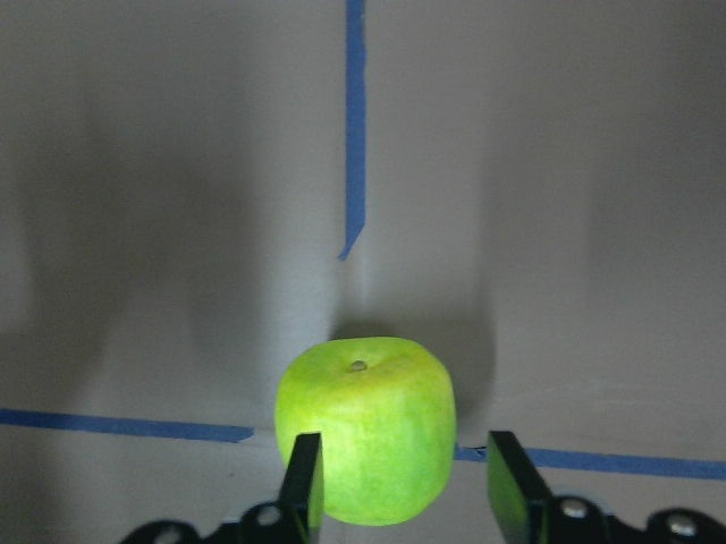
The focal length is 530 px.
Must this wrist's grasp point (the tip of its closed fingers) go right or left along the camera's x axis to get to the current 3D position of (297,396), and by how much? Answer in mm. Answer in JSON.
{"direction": "left", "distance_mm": 40}

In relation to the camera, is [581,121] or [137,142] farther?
[137,142]

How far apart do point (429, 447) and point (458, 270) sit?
0.282ft

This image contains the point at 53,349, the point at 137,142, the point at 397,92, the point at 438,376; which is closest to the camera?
the point at 438,376

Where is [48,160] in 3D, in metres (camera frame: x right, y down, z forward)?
(-0.170, -0.060, 0.282)

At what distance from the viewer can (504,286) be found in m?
0.256

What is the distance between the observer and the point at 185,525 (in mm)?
108

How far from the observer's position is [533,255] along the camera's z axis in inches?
9.91

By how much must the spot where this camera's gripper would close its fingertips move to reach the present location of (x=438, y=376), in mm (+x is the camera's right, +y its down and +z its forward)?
(20, -12, 68)

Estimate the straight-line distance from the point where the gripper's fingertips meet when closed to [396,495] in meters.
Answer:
0.059

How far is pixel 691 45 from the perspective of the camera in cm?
22.9

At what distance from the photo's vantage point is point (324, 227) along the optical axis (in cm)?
26.5

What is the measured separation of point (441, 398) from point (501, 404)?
55 millimetres

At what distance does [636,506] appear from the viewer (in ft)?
0.861

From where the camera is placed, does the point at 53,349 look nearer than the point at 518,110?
No

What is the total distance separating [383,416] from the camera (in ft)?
0.689

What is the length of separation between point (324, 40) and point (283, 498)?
0.209m

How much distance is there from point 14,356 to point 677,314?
355 mm

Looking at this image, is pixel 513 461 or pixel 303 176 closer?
pixel 513 461

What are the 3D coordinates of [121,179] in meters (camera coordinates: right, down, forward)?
(-0.128, -0.049, 0.278)

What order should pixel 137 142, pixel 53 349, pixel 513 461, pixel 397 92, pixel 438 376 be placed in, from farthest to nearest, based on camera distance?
pixel 53 349 → pixel 137 142 → pixel 397 92 → pixel 438 376 → pixel 513 461

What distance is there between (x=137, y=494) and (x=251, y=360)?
0.364 ft

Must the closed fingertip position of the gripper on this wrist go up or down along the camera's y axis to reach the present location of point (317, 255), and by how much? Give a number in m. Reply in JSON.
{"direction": "up", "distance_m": 0.066}

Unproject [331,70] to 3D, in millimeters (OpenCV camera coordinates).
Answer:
(-16, -97, 253)

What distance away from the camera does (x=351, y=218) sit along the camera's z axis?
0.860 feet

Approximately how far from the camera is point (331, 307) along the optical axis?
0.887 ft

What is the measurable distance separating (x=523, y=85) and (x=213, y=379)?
0.708 feet
